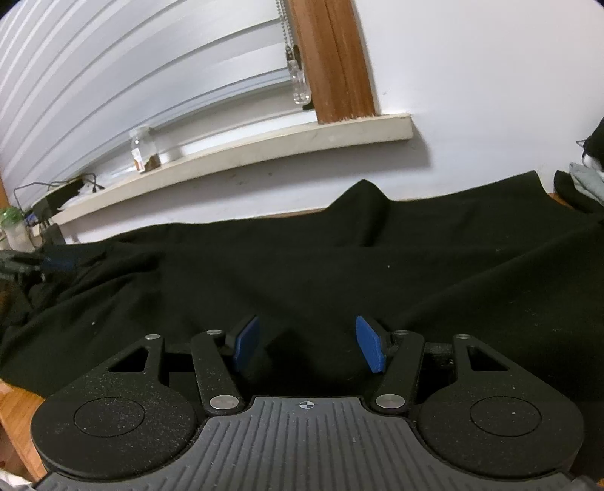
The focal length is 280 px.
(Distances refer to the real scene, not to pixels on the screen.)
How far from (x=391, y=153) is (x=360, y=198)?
84 mm

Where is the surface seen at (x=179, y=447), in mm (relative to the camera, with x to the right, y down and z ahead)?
(-24, 35, 39)

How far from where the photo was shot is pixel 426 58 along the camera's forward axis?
0.847 ft

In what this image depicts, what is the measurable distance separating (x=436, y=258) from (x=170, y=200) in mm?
417

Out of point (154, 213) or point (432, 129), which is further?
point (154, 213)

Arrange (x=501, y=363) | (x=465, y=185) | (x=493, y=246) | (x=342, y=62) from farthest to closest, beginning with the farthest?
(x=465, y=185)
(x=342, y=62)
(x=493, y=246)
(x=501, y=363)

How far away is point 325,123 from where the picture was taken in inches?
12.49

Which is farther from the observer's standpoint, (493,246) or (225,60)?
(225,60)

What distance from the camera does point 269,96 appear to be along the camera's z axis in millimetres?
398

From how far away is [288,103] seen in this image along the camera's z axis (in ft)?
1.333

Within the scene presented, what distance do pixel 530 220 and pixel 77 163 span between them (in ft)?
2.900

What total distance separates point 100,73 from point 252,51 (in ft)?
1.208

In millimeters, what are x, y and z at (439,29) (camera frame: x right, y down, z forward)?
(160, -274, 232)

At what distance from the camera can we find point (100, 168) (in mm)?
516

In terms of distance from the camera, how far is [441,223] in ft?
0.877

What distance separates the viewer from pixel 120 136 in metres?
0.455

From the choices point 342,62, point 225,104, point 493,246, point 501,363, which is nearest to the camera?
point 501,363

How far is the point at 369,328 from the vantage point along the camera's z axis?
108 mm

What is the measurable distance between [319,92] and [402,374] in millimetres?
326

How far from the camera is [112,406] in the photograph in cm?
4.5

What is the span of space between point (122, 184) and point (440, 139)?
493 mm

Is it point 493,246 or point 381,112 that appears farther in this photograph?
point 381,112

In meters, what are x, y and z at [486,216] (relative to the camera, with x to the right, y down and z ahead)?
(0.193, -0.041, 0.260)
